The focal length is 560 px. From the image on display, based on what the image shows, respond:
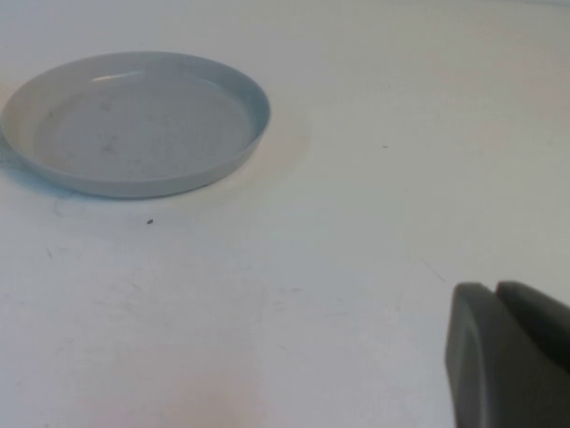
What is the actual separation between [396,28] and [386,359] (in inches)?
18.93

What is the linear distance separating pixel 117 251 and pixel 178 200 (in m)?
0.059

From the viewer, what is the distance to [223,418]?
0.256 meters

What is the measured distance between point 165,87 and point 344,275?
25.3 centimetres

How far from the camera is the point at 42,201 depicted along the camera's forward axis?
35.8 centimetres

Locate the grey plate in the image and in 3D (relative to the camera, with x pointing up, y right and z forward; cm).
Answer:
(136, 121), at (7.2, -11.7, 44.0)

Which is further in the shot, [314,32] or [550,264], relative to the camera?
[314,32]

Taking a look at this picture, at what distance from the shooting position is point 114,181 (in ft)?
1.148

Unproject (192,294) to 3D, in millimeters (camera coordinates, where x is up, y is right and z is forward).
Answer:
(-45, -52, 311)

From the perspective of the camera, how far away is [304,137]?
0.452m

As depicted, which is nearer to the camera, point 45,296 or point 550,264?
point 45,296

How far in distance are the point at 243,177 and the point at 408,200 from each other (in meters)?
0.119

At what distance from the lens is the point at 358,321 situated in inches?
12.15

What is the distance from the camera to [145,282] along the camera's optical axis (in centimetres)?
31.4

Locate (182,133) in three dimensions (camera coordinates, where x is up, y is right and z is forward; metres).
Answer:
(0.062, -0.080, 0.433)

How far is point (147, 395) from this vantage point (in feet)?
0.853

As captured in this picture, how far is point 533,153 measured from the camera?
1.539ft

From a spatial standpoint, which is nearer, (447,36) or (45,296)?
(45,296)
